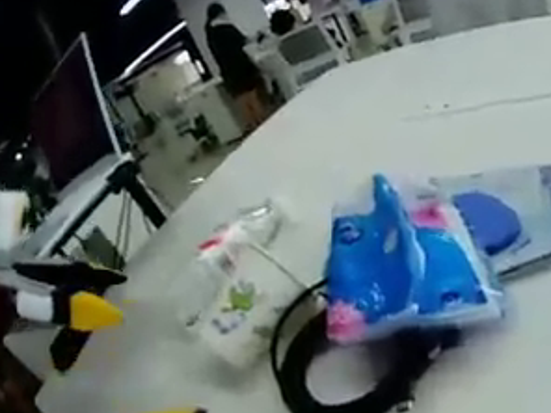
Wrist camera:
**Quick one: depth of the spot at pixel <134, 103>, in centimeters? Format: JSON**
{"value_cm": 521}

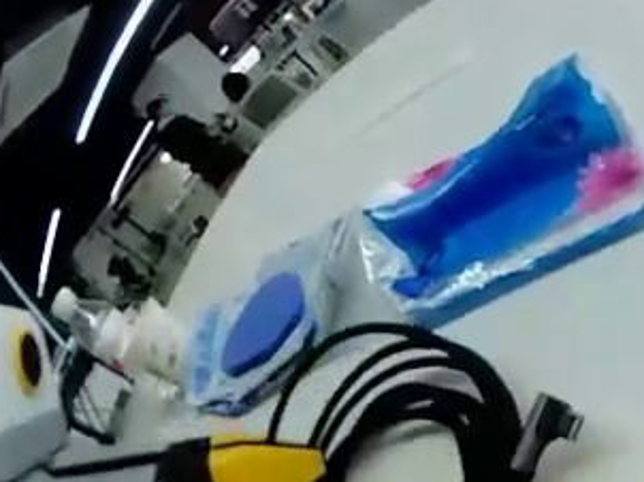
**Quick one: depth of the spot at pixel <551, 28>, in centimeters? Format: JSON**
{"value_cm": 31}

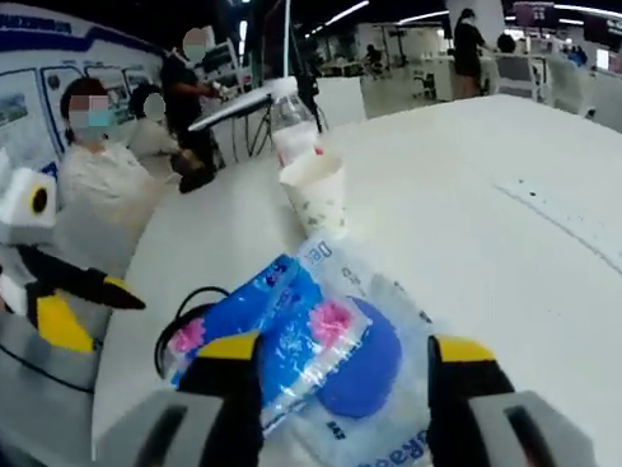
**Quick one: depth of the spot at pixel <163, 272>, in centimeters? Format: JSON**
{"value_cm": 34}

